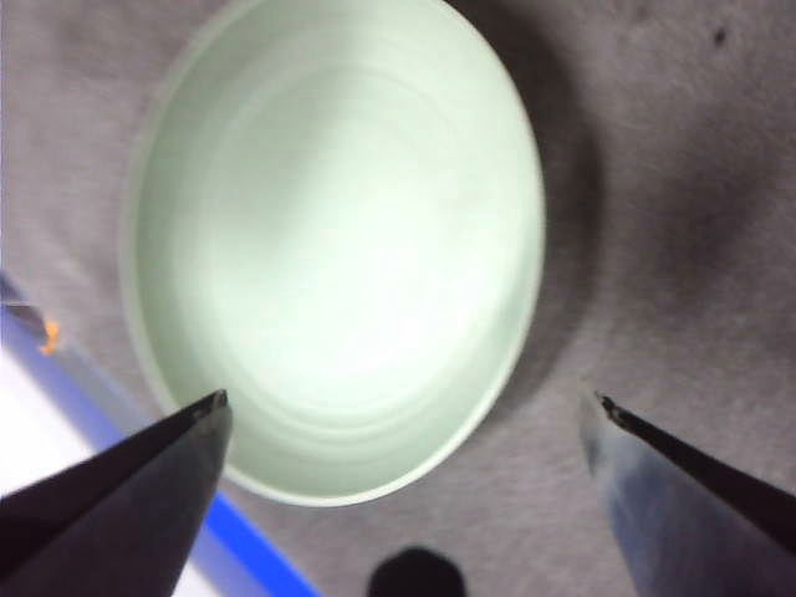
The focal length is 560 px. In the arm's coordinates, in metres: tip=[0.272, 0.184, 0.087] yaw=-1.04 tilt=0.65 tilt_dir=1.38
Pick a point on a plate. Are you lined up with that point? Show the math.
Plate: at (336, 249)
Spot straight below the gripper: (490, 383)
Error right in the image ≈ -0.070 m
Error up in the image ≈ 0.048 m
Image right, in the arm's axes = (cos(yaw), sin(yaw)) = (cos(-1.04), sin(-1.04)) = (0.506, -0.862)
Image up, in the arm's axes = (-sin(yaw), cos(yaw)) = (0.862, 0.506)
Move = error right × image right + error up × image up = -0.070 × (0.506, -0.862) + 0.048 × (0.862, 0.506) = (0.006, 0.085) m
New position = tip + move = (0.272, 0.184) + (0.006, 0.085) = (0.278, 0.269) m
Distance to move = √(0.006² + 0.085²) = 0.085 m
Lined up (within 0.02 m)? 0.085 ≥ 0.02, so no
